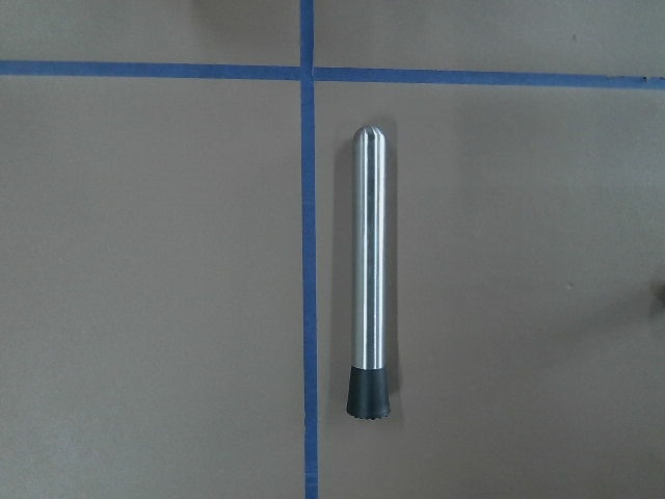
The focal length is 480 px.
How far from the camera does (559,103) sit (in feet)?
1.22

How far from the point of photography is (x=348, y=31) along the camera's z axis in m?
0.35

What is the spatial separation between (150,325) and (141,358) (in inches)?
0.96

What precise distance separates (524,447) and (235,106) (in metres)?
0.34

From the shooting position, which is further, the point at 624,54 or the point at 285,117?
the point at 624,54

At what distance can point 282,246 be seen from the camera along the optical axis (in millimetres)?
357

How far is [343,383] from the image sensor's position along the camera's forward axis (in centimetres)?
36.7

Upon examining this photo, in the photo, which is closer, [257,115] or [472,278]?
[257,115]

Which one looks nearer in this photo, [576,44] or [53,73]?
[53,73]

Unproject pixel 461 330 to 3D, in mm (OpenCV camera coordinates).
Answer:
(100, 60, 375)

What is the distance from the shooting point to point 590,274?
383 mm

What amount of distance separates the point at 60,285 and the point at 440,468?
31.5 cm

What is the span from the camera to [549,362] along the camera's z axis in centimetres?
38.4

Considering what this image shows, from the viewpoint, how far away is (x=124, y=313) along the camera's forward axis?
1.140ft

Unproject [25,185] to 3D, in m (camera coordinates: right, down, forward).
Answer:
(-0.214, -0.047, 0.335)

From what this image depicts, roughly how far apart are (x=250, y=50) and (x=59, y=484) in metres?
0.34

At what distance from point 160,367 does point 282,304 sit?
0.326ft

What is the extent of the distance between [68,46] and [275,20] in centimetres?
14.5

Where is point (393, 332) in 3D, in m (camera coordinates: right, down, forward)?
(0.046, 0.061, 0.369)

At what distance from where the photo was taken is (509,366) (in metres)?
0.38

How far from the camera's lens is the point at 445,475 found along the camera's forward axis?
38.1cm
